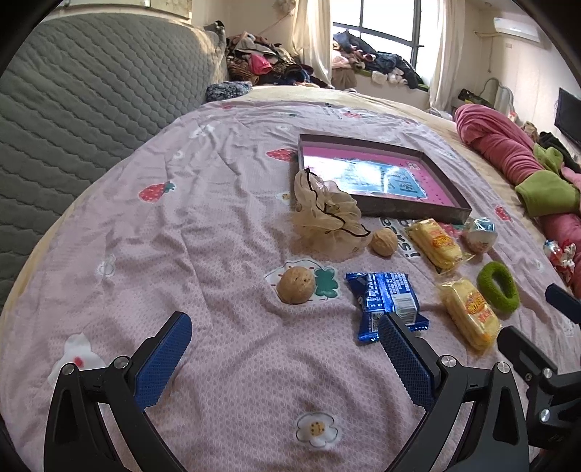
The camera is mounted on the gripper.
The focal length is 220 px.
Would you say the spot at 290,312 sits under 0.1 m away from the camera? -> no
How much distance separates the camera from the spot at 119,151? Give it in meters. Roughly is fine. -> 0.46 m
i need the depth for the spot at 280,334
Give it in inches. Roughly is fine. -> 7 in
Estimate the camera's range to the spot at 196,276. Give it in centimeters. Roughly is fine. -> 21 cm
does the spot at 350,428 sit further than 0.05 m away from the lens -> yes
